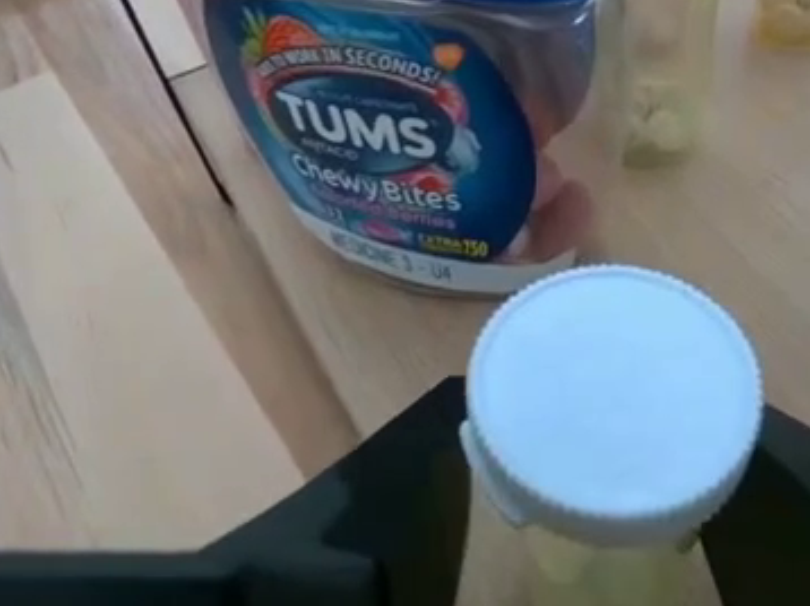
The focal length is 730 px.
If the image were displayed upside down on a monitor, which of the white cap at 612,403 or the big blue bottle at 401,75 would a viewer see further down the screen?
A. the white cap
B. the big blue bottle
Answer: B.
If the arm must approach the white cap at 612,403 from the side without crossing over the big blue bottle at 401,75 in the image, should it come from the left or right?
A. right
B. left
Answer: A.
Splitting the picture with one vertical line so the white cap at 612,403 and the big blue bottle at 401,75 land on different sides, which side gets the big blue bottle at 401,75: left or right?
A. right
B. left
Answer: B.
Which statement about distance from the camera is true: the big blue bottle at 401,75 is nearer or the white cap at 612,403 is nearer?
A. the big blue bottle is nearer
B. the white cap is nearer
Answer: B.
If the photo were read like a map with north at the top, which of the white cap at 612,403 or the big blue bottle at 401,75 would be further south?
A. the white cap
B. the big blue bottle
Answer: A.
